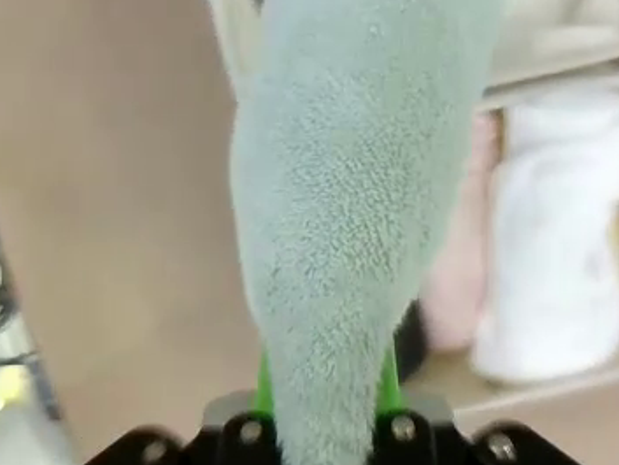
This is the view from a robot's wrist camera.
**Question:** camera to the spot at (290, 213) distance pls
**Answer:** 12.1 centimeters from the camera.

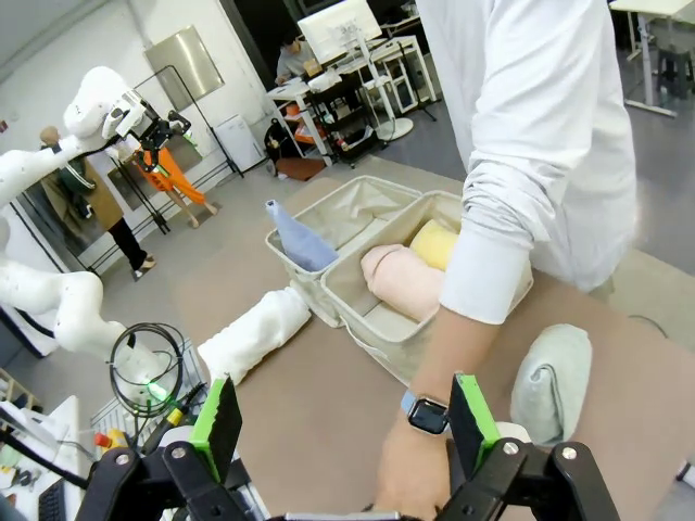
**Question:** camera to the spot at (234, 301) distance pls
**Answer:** 93.7 centimeters from the camera.

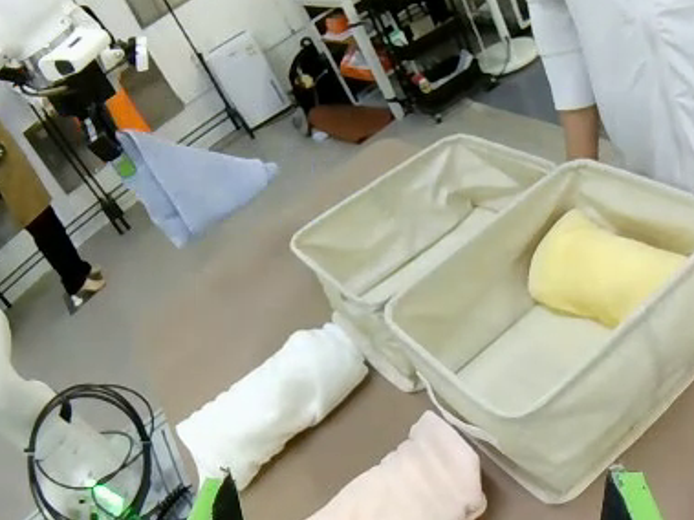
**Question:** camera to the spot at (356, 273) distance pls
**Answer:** 87.6 centimeters from the camera.

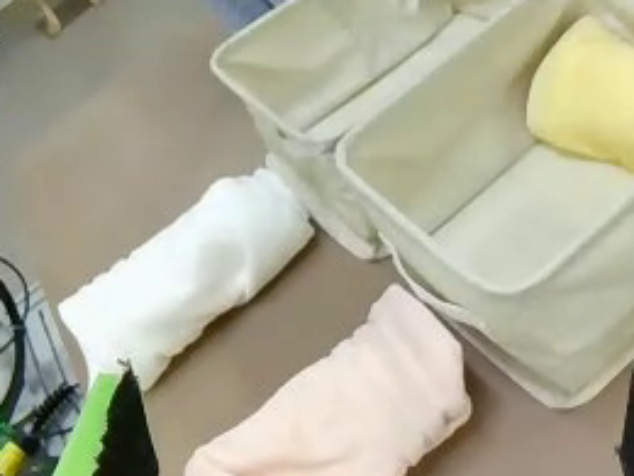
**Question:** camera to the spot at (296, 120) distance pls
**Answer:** 87.3 centimeters from the camera.

